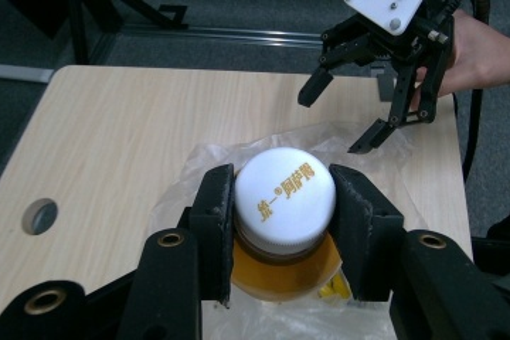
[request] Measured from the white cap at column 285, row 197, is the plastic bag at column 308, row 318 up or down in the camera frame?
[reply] down
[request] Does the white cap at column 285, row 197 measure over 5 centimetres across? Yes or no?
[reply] no
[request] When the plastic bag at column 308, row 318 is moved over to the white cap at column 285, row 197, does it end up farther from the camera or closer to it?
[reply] closer
